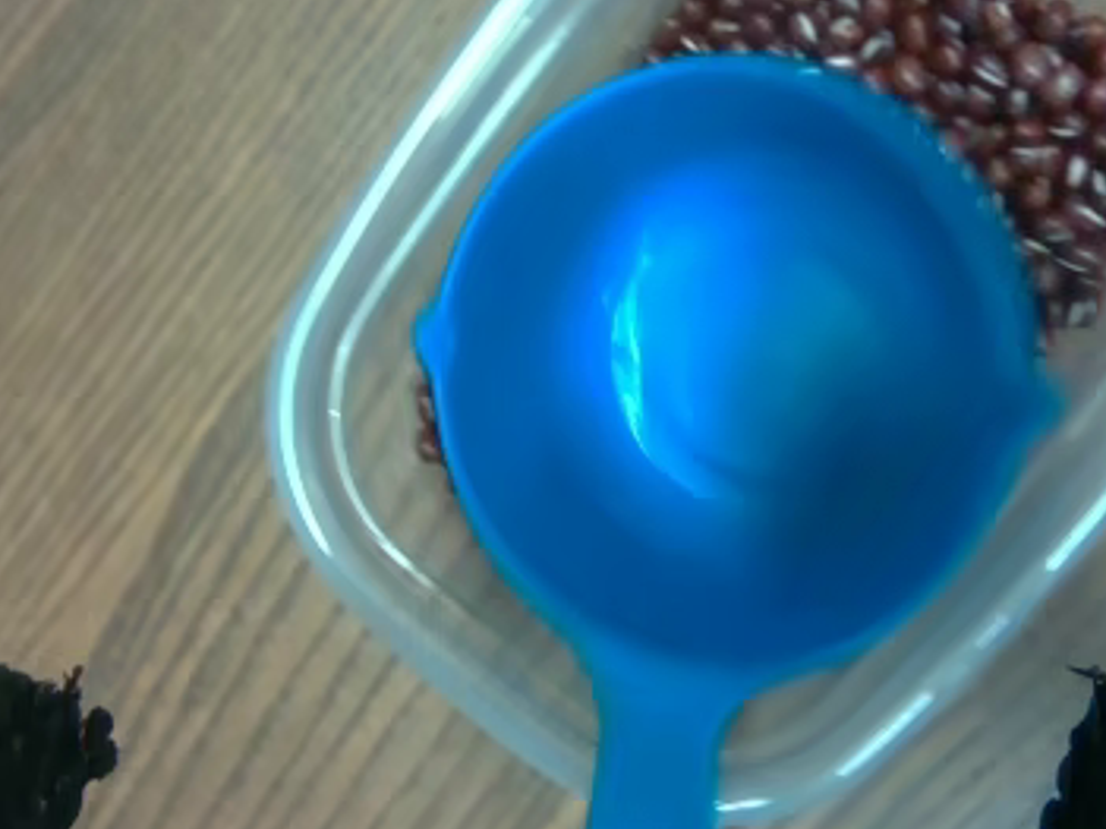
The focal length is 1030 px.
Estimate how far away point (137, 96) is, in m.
0.24
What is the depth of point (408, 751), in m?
0.24
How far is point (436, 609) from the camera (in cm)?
16.2
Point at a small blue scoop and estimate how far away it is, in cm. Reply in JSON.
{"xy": [729, 332], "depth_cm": 16.9}
